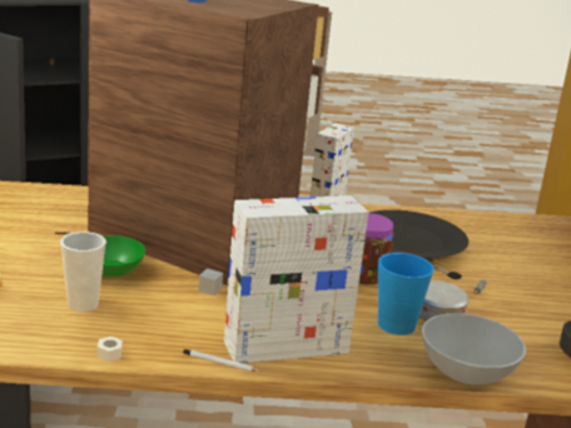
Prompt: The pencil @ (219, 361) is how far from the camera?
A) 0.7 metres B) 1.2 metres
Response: B)

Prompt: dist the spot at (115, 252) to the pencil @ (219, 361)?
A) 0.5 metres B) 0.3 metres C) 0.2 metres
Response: B)

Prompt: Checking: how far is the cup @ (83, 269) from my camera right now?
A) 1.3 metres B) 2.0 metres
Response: A)

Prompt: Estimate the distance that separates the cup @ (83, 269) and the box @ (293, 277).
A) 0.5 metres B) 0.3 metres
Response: B)

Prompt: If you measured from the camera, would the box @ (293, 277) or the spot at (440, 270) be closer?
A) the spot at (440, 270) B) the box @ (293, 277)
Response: B)

